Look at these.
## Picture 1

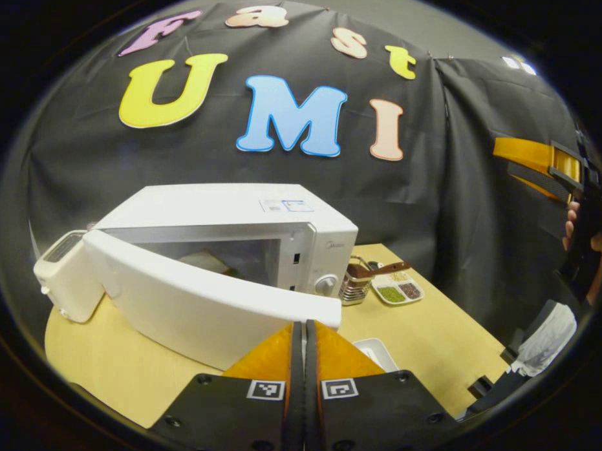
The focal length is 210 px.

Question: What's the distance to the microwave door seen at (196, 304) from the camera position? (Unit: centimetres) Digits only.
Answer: 15.4

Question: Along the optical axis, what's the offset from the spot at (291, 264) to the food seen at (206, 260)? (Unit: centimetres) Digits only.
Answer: 9.3

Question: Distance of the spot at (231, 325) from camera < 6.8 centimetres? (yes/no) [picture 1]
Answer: No.

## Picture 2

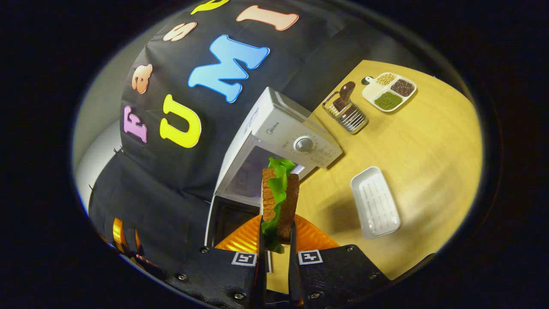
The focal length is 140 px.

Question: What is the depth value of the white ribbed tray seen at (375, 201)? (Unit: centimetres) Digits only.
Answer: 22.0

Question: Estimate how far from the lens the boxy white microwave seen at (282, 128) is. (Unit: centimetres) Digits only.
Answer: 28.6

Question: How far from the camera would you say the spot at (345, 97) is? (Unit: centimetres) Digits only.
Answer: 24.0

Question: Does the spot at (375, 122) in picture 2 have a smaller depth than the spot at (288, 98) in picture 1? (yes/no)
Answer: Yes.

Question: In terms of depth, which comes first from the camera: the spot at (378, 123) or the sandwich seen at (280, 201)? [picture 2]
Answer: sandwich seen at (280, 201)

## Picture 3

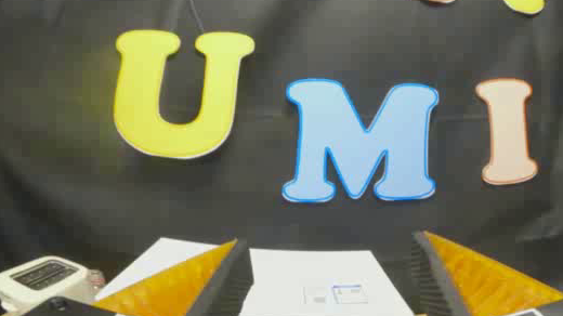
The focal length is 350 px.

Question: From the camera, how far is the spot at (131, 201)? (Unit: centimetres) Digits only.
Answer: 76.7

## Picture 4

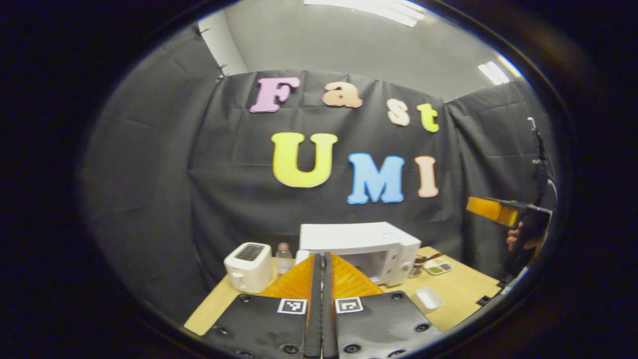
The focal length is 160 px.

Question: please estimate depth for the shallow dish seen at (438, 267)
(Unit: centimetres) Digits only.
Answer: 55.3

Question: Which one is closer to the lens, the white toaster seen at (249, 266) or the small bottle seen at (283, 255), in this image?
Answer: white toaster

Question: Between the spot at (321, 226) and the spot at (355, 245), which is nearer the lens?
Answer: spot at (355, 245)

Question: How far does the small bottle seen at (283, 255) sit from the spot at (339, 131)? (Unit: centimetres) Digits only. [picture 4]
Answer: 79.7

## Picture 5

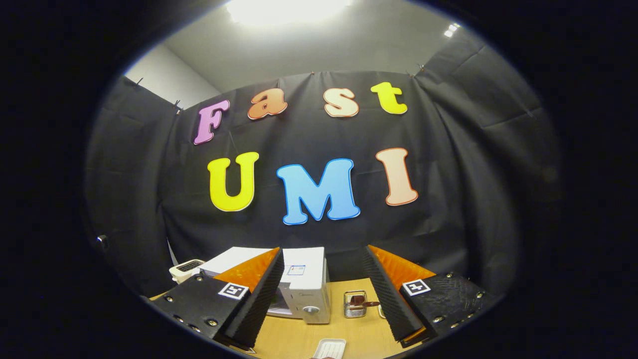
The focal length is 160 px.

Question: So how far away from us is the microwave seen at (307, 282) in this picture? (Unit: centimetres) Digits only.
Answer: 33.3

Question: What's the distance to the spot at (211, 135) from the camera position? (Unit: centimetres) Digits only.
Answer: 71.5

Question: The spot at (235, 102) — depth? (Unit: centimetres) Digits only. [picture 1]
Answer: 52.2

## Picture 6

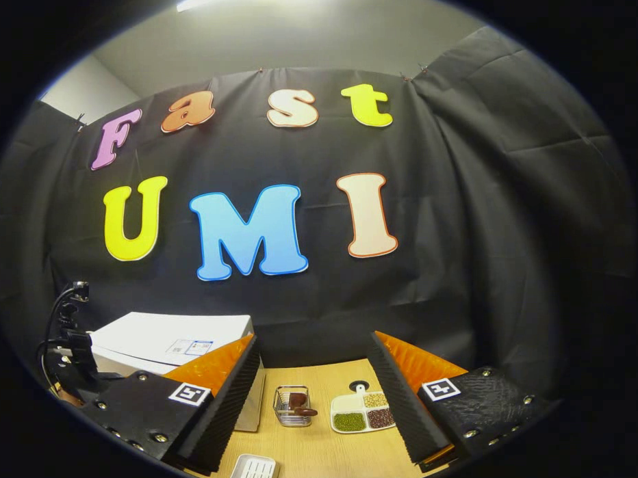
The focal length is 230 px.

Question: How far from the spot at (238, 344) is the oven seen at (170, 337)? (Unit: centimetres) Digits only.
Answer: 40.1

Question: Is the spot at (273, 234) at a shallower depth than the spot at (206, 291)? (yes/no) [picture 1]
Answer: No.

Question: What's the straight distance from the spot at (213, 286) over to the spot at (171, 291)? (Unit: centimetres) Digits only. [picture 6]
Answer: 15.7

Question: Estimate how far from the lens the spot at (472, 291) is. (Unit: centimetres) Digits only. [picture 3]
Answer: 9.7

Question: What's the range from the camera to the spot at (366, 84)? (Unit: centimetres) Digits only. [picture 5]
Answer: 77.3

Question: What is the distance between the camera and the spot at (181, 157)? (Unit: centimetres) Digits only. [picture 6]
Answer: 59.2

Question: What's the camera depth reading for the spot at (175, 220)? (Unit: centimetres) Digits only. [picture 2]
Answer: 75.9

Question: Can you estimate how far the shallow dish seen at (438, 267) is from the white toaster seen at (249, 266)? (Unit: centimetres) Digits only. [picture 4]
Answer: 90.4

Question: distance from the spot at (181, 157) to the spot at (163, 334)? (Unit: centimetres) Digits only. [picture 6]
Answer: 62.5

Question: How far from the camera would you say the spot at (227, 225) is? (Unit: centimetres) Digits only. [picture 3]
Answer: 78.3

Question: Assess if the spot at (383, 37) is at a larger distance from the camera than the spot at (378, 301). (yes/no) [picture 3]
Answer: Yes.

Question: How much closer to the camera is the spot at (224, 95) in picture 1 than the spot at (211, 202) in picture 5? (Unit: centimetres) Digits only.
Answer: 18.1

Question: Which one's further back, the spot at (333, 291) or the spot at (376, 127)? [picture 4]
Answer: spot at (376, 127)

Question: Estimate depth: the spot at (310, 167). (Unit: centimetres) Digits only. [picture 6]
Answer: 68.1

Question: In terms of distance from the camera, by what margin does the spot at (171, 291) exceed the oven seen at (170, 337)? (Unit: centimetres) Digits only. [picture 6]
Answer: 21.8

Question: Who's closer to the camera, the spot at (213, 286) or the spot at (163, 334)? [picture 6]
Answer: spot at (163, 334)

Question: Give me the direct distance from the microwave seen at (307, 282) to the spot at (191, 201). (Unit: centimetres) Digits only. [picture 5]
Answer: 77.1

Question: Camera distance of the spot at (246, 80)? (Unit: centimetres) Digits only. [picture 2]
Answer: 52.2

